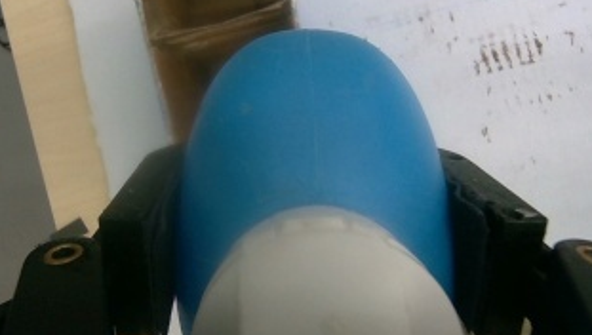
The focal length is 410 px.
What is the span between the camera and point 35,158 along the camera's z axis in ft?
3.656

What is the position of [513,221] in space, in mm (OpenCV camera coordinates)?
(37, 9, 75)

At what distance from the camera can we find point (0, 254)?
115.2 cm

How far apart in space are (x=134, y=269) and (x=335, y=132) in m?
0.044

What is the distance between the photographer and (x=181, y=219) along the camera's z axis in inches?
3.25

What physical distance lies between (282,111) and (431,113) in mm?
401

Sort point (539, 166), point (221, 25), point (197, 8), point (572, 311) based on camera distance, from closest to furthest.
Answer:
point (572, 311) < point (221, 25) < point (197, 8) < point (539, 166)

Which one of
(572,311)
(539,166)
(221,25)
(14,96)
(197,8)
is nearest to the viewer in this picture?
(572,311)

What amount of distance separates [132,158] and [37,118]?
0.428 ft

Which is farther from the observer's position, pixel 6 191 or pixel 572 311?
pixel 6 191

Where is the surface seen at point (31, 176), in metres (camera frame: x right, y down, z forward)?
(-0.758, 0.026, 1.122)

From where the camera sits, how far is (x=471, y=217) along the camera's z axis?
83mm

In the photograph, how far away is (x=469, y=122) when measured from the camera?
1.486ft

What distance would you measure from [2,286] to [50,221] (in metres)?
0.256

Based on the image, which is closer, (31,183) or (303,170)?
(303,170)

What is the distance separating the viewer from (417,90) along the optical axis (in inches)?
17.62

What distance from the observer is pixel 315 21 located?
436mm

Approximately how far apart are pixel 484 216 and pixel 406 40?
0.397 meters

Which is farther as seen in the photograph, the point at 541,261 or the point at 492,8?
the point at 492,8

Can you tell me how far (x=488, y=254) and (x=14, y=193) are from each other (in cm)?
135.2

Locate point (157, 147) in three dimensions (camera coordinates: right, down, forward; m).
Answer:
(-0.157, -0.022, 0.453)

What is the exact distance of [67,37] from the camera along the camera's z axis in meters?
0.451

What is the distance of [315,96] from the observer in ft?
0.269
